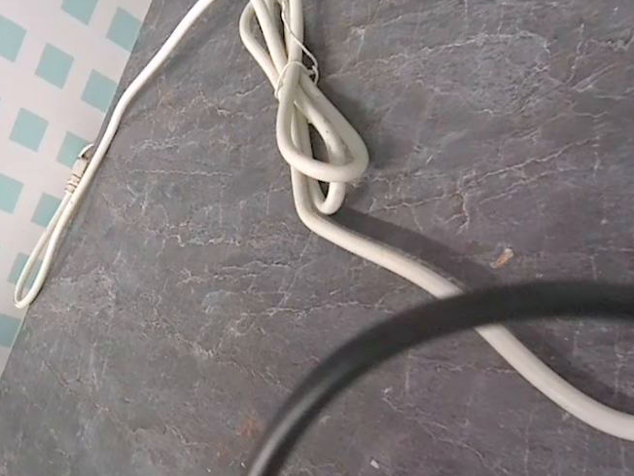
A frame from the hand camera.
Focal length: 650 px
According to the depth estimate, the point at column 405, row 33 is 34.0cm from the camera.
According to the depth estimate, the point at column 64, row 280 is 50.4cm from the camera.
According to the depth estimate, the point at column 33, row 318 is 52.0cm from the camera.
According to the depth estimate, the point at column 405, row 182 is 31.1cm from the camera.
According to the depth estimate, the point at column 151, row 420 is 37.3cm from the camera.
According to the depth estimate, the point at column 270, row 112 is 39.0cm from the camera.
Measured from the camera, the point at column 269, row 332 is 33.4cm away.
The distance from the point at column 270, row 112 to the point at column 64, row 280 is 23.3cm.
